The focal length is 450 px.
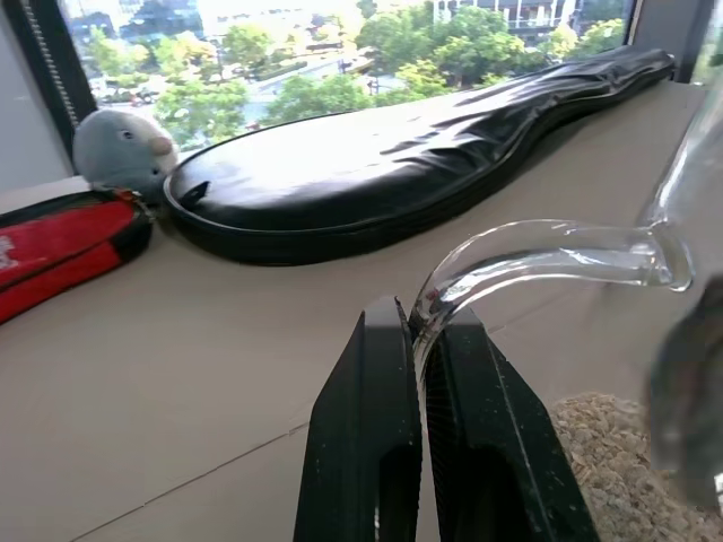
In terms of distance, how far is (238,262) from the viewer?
0.765 ft

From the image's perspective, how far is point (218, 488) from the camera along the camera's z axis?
0.120 m

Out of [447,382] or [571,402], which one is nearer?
[447,382]

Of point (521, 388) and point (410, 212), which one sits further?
point (410, 212)

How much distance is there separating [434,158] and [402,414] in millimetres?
224

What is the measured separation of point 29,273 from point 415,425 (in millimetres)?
223

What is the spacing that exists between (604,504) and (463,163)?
19.6 cm

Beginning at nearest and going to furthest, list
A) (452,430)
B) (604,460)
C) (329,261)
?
(452,430)
(604,460)
(329,261)

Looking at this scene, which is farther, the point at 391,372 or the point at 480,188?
the point at 480,188

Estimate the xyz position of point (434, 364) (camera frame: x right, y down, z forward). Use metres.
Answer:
(0.011, 0.015, 0.076)

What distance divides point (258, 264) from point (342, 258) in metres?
0.044

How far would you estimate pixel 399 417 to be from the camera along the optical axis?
0.205 feet

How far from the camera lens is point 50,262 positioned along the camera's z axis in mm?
214

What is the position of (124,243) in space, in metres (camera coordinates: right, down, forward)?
(-0.127, -0.016, 0.233)

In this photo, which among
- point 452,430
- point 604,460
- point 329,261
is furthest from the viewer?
point 329,261

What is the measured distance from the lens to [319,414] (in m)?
0.066

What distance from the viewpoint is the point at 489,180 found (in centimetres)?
26.4

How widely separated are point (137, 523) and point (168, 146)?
235mm

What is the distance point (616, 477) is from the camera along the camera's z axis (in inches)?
4.64

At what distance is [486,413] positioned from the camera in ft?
0.209

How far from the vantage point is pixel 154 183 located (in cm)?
28.1

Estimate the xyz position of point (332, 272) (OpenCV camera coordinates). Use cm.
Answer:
(-1.7, -0.1, 21.7)

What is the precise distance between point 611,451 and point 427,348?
0.079m
